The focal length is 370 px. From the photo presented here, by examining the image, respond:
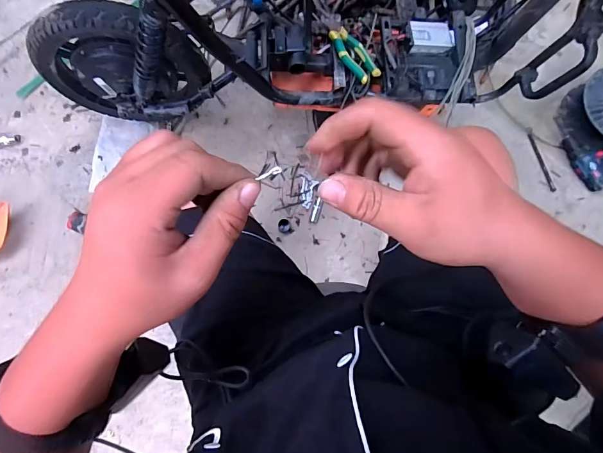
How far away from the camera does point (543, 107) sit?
4.321 ft

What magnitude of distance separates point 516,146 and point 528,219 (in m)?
1.227

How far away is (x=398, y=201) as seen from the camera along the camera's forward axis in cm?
21.3

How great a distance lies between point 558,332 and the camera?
260 millimetres

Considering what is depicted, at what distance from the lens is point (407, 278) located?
0.505 m

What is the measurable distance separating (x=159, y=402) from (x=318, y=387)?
83.2 cm

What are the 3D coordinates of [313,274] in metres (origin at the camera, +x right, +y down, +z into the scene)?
(0.033, 0.141, 1.078)

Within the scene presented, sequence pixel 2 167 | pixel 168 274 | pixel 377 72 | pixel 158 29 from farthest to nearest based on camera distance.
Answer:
1. pixel 2 167
2. pixel 377 72
3. pixel 158 29
4. pixel 168 274

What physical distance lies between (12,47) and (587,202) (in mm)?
1951

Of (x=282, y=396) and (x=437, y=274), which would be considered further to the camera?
(x=437, y=274)

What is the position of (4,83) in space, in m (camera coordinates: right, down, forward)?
(-0.941, -0.454, 1.122)

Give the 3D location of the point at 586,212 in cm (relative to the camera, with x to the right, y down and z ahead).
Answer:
(93.1, -4.5, 125.2)

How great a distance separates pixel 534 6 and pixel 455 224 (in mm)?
810

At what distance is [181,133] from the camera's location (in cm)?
113.5

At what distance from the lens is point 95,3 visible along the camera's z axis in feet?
2.263

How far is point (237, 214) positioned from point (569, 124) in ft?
4.837

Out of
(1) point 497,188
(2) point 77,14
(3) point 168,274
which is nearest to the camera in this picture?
(3) point 168,274

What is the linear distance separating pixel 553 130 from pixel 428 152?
138.1 centimetres

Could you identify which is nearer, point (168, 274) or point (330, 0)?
point (168, 274)

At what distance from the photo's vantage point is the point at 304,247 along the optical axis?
107.9 cm

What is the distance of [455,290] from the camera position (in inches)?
18.84

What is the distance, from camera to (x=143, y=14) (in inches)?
23.18

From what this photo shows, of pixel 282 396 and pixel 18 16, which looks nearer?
pixel 282 396
